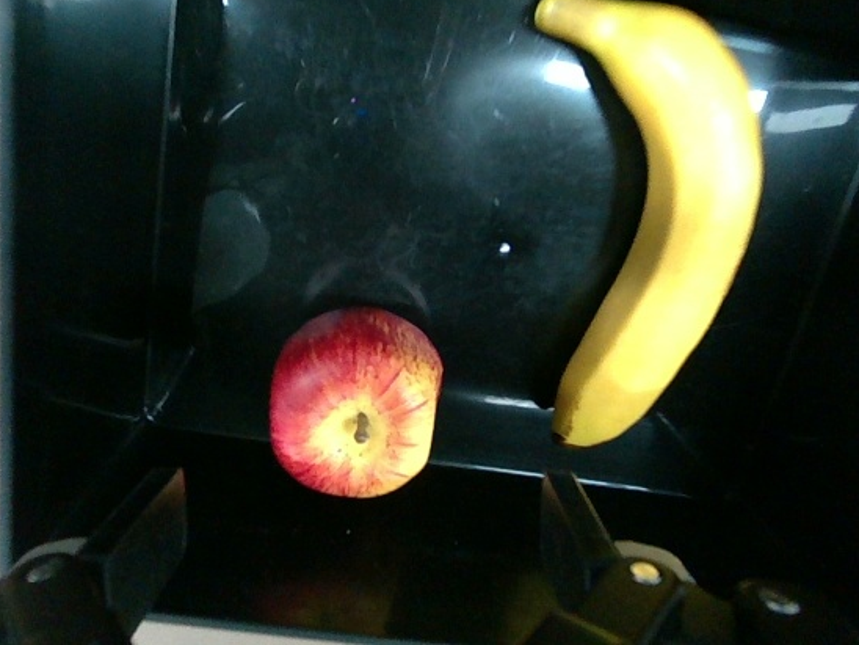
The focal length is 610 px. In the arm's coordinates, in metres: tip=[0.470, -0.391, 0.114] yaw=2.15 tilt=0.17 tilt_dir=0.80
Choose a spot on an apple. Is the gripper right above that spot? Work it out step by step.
Apple: pixel (356, 400)
Going straight down, the gripper lands at: (366, 410)
Error right in the picture ≈ -0.004 m
Error up in the picture ≈ 0.004 m
Picture right, in the arm's axes = (cos(yaw), sin(yaw)) = (cos(2.15), sin(2.15)) = (-0.547, 0.837)
Picture up, in the arm's axes = (-sin(yaw), cos(yaw)) = (-0.837, -0.547)
Move = error right · picture right + error up · picture up = -0.004 · (-0.547, 0.837) + 0.004 · (-0.837, -0.547) = (-0.001, -0.006) m
Target = tip + move = (0.470, -0.391) + (-0.001, -0.006) = (0.469, -0.397) m
Length of the move = √((-0.001)² + (-0.006)²) = 0.006 m
Lined up (within 0.02 m)? 0.006 < 0.02, so yes
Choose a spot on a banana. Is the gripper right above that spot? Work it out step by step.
Banana: pixel (671, 204)
Going straight down, the gripper lands at: (366, 410)
Error right in the picture ≈ 0.120 m
Error up in the picture ≈ 0.066 m
Picture right, in the arm's axes = (cos(yaw), sin(yaw)) = (cos(2.15), sin(2.15)) = (-0.547, 0.837)
Picture up, in the arm's axes = (-sin(yaw), cos(yaw)) = (-0.837, -0.547)
Move = error right · picture right + error up · picture up = 0.120 · (-0.547, 0.837) + 0.066 · (-0.837, -0.547) = (-0.121, 0.064) m
Target = tip + move = (0.470, -0.391) + (-0.121, 0.064) = (0.349, -0.327) m
Length of the move = √((-0.121)² + 0.064²) = 0.137 m
Lined up (within 0.02 m)? 0.137 ≥ 0.02, so no
